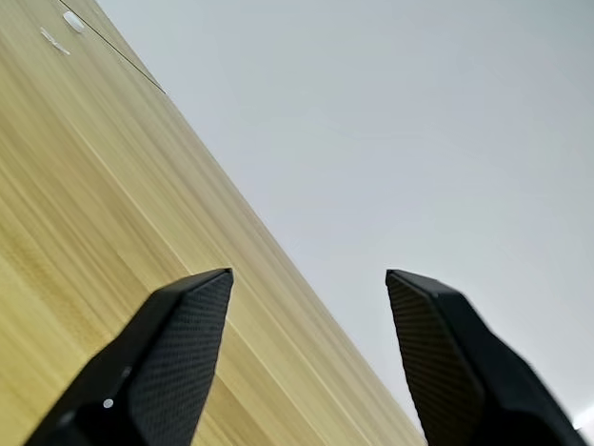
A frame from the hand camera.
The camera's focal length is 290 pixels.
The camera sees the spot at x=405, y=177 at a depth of 25.7in.
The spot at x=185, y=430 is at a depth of 2.6in.
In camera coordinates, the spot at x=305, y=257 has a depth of 27.4in.
